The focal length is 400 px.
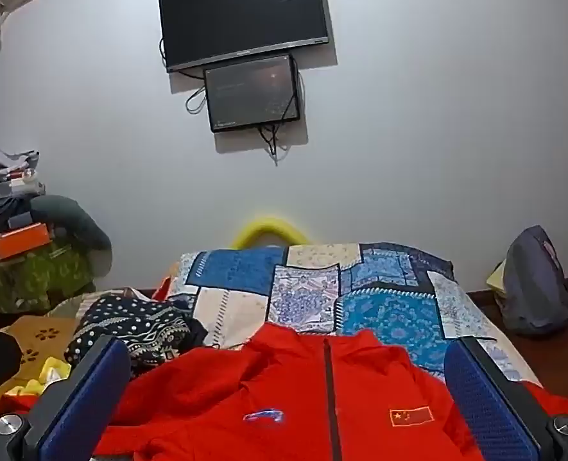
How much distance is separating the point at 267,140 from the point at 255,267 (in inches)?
33.28

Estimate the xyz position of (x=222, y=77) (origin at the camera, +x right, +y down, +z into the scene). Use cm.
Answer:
(-26.2, -65.2, 157.8)

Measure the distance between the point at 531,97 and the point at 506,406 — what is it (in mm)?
1873

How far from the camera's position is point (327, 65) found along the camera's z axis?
1.578m

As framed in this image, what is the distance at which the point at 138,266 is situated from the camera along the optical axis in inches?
76.96

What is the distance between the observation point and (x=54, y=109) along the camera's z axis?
1809 millimetres

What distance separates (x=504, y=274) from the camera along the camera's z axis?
153.0 centimetres

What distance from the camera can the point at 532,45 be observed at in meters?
1.402

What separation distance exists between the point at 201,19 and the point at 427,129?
1101 mm

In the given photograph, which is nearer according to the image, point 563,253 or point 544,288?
point 544,288

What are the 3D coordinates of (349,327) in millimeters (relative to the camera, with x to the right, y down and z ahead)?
(129, 191, 750)

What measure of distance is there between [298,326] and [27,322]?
34.69 inches

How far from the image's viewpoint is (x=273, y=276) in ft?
3.246

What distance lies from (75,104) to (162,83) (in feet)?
1.746

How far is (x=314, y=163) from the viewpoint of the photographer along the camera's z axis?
1697 mm

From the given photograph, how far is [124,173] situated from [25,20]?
3.956 feet

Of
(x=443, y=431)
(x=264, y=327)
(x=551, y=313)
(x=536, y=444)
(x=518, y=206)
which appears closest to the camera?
(x=536, y=444)

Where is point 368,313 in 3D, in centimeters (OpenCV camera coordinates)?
(17.2, 16.9, 77.3)

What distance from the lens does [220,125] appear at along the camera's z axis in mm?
1635

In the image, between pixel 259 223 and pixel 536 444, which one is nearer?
pixel 536 444

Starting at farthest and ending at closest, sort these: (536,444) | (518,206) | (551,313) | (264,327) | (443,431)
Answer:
1. (518,206)
2. (551,313)
3. (264,327)
4. (443,431)
5. (536,444)

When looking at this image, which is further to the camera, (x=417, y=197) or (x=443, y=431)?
(x=417, y=197)

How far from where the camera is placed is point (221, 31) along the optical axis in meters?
1.535
